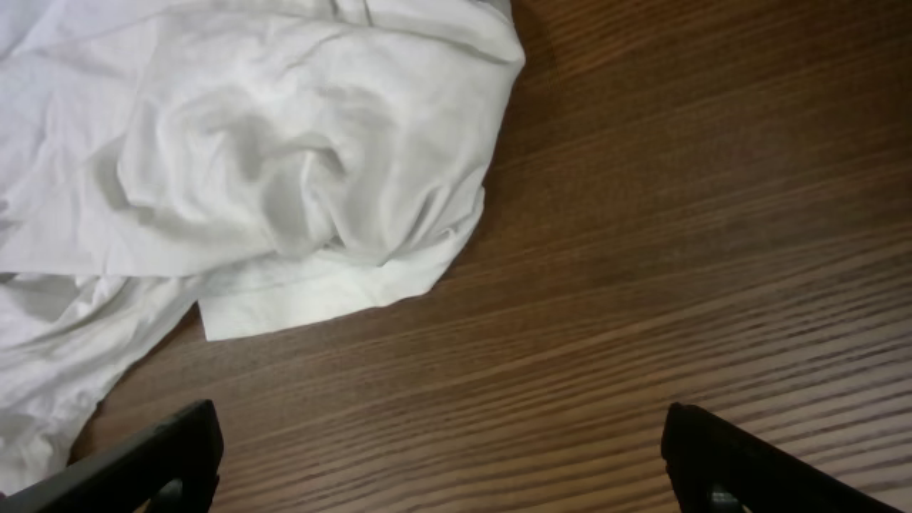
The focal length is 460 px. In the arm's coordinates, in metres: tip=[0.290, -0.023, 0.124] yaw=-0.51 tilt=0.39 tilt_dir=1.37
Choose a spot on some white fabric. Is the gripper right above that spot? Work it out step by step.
White fabric: at (248, 140)
Spot straight below the gripper: (487, 310)
Error right in the image ≈ -0.120 m
Error up in the image ≈ 0.084 m
Image right, in the arm's axes = (cos(yaw), sin(yaw)) = (cos(-0.51), sin(-0.51)) = (0.873, -0.488)
Image up, in the arm's axes = (-sin(yaw), cos(yaw)) = (0.488, 0.873)
Move = error right · image right + error up · image up = -0.120 · (0.873, -0.488) + 0.084 · (0.488, 0.873) = (-0.064, 0.132) m
Target = tip + move = (0.290, -0.023) + (-0.064, 0.132) = (0.226, 0.109) m
Length of the move = √((-0.064)² + 0.132²) = 0.147 m
Lined up (within 0.02 m)? 0.147 ≥ 0.02, so no
